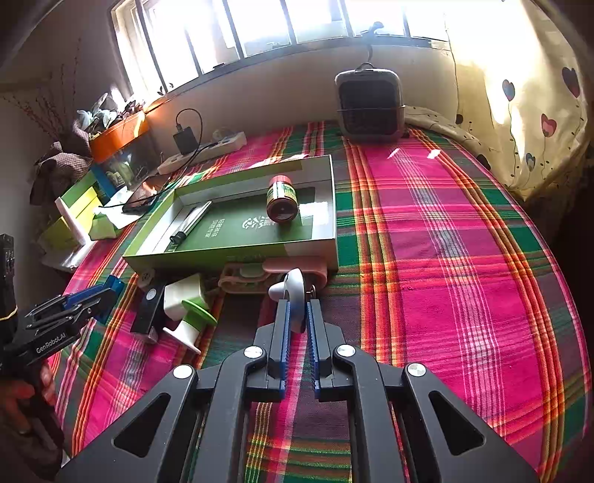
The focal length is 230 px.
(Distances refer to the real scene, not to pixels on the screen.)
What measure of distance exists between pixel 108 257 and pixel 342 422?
1.393 feet

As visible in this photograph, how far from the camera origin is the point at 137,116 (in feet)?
1.65

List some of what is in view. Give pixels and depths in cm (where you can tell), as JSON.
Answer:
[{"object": "round white-and-grey gadget", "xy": [293, 293], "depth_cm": 12.0}, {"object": "plaid cloth", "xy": [445, 260], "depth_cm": 16.3}, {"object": "pink clip", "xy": [293, 266]}]

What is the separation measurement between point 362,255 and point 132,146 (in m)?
0.74

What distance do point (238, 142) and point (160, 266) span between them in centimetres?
38.4

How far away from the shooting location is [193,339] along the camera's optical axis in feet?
0.48

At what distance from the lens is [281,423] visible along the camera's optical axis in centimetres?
11.0

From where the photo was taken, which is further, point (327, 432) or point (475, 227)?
point (475, 227)

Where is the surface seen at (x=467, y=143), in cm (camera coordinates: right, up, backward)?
(33.5, 20.6, -31.5)

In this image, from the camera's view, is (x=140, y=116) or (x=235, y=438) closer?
(x=235, y=438)

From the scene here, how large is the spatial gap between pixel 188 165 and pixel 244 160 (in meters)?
0.20

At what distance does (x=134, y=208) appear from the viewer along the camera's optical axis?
0.37 metres

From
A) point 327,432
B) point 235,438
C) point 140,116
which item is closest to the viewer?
point 235,438

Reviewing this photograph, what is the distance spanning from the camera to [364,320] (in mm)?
149

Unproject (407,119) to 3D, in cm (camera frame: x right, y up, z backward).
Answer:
(24.6, 28.5, -40.0)

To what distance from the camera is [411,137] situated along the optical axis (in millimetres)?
357

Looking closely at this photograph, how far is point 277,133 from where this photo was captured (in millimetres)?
508

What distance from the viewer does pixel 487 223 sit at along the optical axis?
0.573 feet
